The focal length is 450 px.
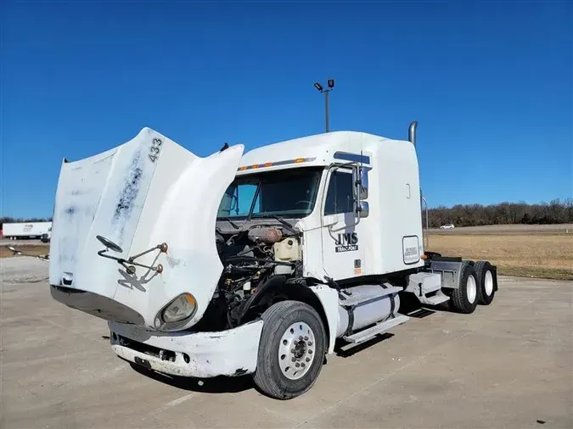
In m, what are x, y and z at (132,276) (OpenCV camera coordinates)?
(-1.30, 0.53, 3.81)

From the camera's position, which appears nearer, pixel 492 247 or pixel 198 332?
pixel 198 332

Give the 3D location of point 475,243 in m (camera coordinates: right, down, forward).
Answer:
(14.68, 2.27, 35.03)

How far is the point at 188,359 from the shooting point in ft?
14.2

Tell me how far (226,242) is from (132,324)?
1632 mm

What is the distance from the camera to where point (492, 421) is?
4.05 meters

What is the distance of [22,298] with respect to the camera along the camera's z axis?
12922 mm

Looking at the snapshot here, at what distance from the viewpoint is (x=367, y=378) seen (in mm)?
5273

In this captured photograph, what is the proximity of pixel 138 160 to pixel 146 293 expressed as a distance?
117 centimetres

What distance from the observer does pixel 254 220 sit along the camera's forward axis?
241 inches

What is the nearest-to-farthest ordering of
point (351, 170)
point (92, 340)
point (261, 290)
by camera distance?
point (261, 290)
point (351, 170)
point (92, 340)

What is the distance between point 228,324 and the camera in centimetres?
461

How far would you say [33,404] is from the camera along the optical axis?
483 centimetres

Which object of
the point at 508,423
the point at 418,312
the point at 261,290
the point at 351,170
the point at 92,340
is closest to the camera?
the point at 508,423

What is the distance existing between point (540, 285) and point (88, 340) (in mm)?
11670

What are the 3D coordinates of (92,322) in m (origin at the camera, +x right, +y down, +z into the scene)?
(-3.93, 2.19, 9.14)

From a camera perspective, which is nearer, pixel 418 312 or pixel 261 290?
pixel 261 290

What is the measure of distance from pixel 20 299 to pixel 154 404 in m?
10.00

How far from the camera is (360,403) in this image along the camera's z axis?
4523 millimetres

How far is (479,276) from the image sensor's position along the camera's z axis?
9711 millimetres

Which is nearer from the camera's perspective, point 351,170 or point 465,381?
point 465,381

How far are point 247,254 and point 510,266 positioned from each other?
16121 mm

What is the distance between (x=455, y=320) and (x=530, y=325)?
48.7 inches
